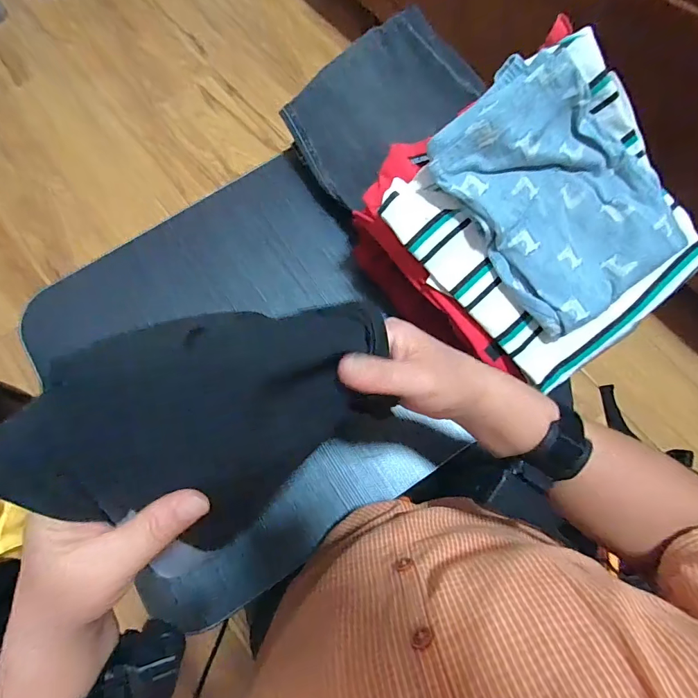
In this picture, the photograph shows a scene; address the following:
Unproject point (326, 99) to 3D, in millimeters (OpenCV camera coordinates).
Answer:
(-30, -320, 540)

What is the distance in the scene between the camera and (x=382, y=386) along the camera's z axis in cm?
26.5

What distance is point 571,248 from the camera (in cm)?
39.7

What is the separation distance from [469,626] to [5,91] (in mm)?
1508

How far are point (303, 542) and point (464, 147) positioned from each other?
0.434 m

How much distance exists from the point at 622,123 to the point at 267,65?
94.7cm

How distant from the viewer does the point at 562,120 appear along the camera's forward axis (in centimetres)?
37.6

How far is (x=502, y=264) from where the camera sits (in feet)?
1.299

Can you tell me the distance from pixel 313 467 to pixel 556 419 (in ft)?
0.890

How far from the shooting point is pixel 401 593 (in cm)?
26.7

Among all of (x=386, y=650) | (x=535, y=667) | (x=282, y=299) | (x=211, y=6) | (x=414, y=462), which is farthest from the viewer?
(x=211, y=6)

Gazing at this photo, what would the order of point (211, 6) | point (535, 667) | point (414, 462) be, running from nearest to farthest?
point (535, 667) → point (414, 462) → point (211, 6)

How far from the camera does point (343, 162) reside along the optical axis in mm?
543

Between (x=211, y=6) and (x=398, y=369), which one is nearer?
(x=398, y=369)

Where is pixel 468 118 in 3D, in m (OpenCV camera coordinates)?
(0.101, -0.195, 0.361)

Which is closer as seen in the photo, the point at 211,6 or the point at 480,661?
the point at 480,661

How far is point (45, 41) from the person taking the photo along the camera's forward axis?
109.3 centimetres

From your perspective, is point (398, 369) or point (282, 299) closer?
point (398, 369)

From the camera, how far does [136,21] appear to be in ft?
3.550

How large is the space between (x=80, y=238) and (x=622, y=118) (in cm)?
103.7

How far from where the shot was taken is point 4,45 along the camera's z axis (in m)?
1.084

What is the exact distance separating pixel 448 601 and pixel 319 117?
0.550m

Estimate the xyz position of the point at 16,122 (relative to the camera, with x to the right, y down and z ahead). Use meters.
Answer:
(-0.835, -0.567, 1.019)
